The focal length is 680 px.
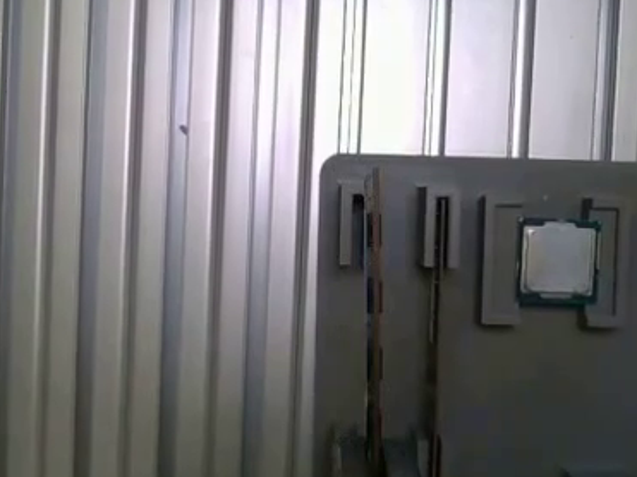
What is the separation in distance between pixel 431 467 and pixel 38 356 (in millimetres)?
188

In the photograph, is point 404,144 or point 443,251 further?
point 404,144

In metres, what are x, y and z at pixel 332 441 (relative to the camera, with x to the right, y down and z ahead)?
(0.006, 0.094, 0.310)

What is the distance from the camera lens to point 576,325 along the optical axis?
0.307m

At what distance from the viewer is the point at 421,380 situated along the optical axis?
0.308 meters

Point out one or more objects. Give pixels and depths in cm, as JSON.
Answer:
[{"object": "processor", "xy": [557, 261], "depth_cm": 29.6}, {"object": "grey holder", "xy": [461, 397], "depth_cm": 30.8}, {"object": "ribbed aluminium tabletop", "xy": [115, 261], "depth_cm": 31.5}]

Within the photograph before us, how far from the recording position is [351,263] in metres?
0.307

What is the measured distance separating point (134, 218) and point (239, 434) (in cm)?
11.2

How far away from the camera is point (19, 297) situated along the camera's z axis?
315mm

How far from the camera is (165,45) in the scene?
31.4 centimetres

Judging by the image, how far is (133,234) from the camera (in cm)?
31.5

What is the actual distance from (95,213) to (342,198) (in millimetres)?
115

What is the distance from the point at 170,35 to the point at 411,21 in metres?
0.111

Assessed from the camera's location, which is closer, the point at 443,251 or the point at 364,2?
the point at 443,251

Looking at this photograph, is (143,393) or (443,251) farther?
(143,393)

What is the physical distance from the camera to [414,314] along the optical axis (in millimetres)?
307

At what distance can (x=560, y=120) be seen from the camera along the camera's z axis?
0.313 meters

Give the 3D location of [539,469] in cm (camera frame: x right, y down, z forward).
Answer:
(10.2, 10.6, 30.9)
